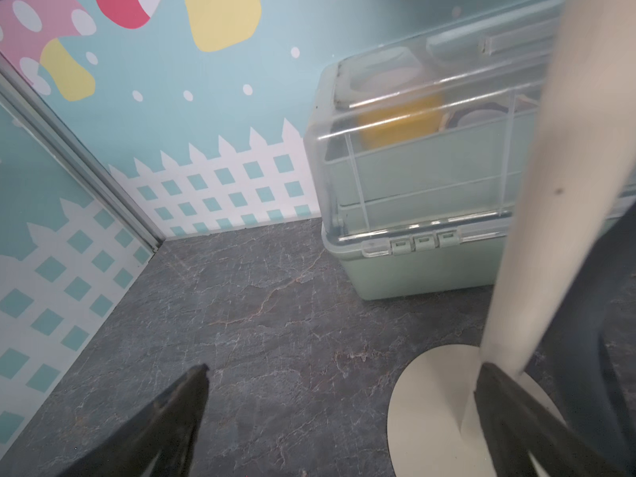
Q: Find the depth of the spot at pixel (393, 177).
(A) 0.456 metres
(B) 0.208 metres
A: B
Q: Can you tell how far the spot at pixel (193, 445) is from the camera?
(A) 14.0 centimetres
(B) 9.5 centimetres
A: B
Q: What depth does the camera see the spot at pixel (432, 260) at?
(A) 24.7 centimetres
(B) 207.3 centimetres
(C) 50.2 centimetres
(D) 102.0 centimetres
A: A
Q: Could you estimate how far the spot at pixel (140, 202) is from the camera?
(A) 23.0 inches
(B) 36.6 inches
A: A
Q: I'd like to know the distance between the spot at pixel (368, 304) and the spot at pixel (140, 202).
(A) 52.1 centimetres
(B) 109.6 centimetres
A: A
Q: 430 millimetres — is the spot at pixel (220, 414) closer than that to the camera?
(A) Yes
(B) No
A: A
